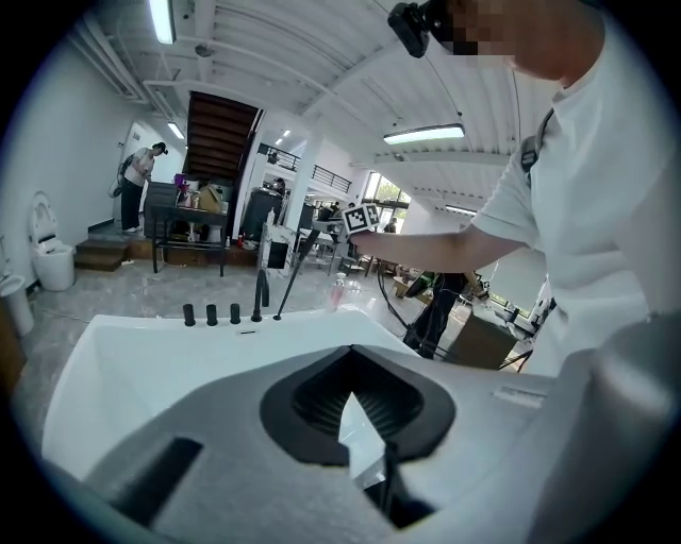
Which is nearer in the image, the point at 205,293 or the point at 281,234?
the point at 205,293

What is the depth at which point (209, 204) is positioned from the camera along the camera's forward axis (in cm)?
184.6

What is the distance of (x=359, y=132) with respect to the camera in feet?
8.20

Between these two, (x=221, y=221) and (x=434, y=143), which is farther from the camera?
(x=434, y=143)

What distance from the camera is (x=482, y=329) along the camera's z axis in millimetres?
1059

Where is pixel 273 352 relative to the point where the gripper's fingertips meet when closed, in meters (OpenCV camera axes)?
(-0.304, 0.295, 0.494)

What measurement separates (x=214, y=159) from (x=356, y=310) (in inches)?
175.64

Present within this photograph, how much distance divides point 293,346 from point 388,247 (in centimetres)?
58.7

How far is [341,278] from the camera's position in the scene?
0.94m

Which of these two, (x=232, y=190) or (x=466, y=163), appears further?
(x=232, y=190)

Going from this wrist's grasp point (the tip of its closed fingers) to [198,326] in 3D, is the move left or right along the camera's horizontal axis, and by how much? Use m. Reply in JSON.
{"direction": "left", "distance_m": 0.609}

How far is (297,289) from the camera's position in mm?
2393

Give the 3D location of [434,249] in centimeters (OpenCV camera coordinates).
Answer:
(22.1, -5.2, 36.3)

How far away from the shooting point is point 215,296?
5.016 ft

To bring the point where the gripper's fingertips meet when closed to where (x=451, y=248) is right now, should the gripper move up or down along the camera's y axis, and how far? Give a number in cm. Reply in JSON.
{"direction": "up", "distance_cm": 10.7}

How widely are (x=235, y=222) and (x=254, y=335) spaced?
253.9 centimetres

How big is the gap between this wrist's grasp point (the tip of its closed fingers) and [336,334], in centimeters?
76.2

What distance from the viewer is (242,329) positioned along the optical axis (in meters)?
0.62

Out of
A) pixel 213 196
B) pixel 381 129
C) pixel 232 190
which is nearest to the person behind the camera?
pixel 213 196

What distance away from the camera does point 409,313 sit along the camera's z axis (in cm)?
281.1

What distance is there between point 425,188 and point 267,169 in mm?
6804

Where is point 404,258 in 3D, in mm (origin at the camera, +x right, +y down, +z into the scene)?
(160, -30, 408)

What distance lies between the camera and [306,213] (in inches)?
121.59

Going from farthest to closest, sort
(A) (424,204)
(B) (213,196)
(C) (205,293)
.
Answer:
1. (A) (424,204)
2. (B) (213,196)
3. (C) (205,293)

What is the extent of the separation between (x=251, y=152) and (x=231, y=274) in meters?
2.10

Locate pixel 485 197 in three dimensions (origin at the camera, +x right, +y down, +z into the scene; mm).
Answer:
(3445, -1786, 2964)

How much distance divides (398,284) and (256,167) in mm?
4001
